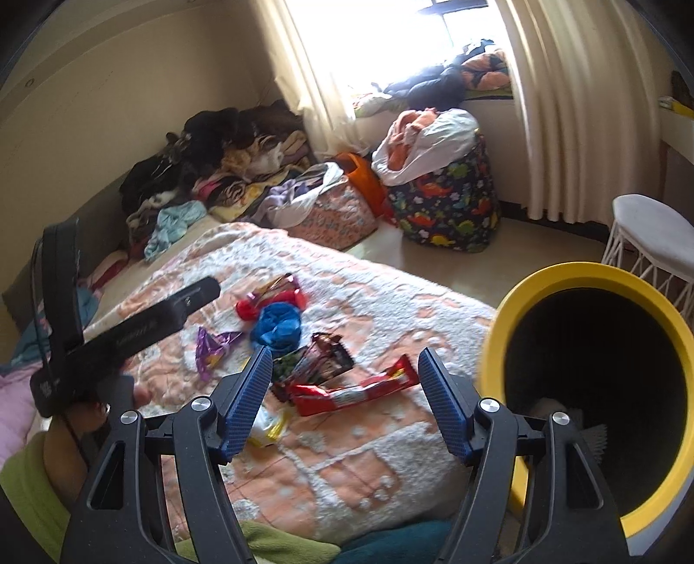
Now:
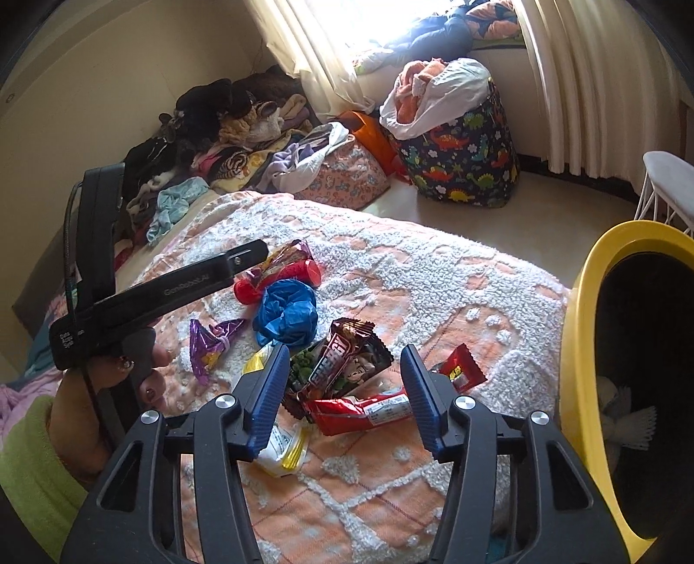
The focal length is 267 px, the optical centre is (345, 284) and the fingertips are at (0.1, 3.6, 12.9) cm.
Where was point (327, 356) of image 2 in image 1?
[306, 357]
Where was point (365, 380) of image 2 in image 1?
[333, 376]
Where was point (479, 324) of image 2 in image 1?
[422, 342]
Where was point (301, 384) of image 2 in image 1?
[286, 377]
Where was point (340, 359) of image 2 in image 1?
[316, 360]
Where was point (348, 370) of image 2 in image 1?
[321, 368]
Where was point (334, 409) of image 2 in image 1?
[308, 391]
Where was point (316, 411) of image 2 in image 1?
[296, 393]
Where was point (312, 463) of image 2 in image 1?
[290, 437]
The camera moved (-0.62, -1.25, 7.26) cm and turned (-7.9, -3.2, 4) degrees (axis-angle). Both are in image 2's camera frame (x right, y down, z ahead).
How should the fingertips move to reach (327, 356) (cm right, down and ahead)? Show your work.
Same point in image 1: (306, 357)
Lens distortion: small
Corrected for the turn = (306, 357) rotated by (7.9, 3.2, -4) degrees = (326, 320)
Shift in y = 320 − 356 = -36 px
Pixels from centre = 320 − 284 = 36 px
Depth = (focal length × move down − pixels from centre × move ahead) ÷ shift = (267 × (-1.25) − 36 × 7.26) ÷ (-36) = (-333.75 − 261.36) ÷ (-36) = -595.11 ÷ (-36) = 16.5 cm
Right of the camera ≈ -1.2 cm
Down from the camera ≈ 4.6 cm
Offset = (right, down, depth) − fingertips = (-1.2, 4.6, 16.5) − (0.1, 3.6, 12.9) = (-1.3, 1.0, 3.6) cm
Is that point where the fingertips would close? no
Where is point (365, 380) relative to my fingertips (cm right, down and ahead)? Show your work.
Same point in image 1: (333, 376)
Lens distortion: small
Corrected for the turn = (333, 376) rotated by (7.9, 3.2, -4) degrees = (353, 337)
Shift in y = 337 − 380 = -43 px
Pixels from centre = 337 − 284 = 53 px
Depth = (focal length × move down − pixels from centre × move ahead) ÷ shift = (267 × (-1.25) − 53 × 7.26) ÷ (-43) = (-333.75 − 384.78) ÷ (-43) = -718.53 ÷ (-43) = 16.7 cm
Right of the camera ≈ 1.3 cm
Down from the camera ≈ 6.3 cm
Offset = (right, down, depth) − fingertips = (1.3, 6.3, 16.7) − (0.1, 3.6, 12.9) = (1.2, 2.7, 3.8) cm
Is that point where the fingertips would close? no
